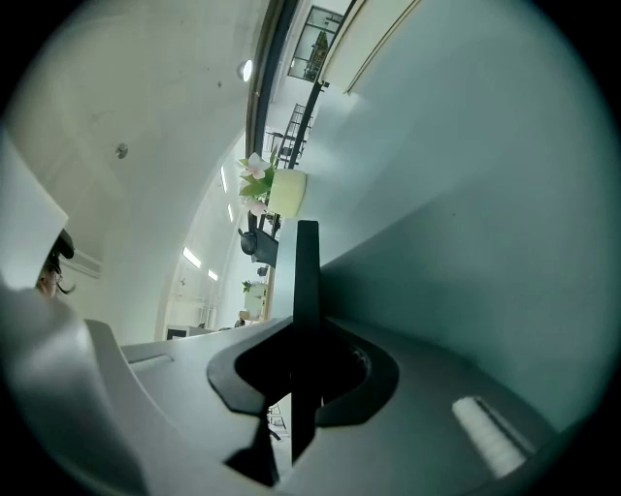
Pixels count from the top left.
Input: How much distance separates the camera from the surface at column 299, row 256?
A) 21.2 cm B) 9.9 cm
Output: B
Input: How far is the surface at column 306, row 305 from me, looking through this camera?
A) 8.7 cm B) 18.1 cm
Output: A
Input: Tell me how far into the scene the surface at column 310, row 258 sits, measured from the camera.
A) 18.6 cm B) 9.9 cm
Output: B
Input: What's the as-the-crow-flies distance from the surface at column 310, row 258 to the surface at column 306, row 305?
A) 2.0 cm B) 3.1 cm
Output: B
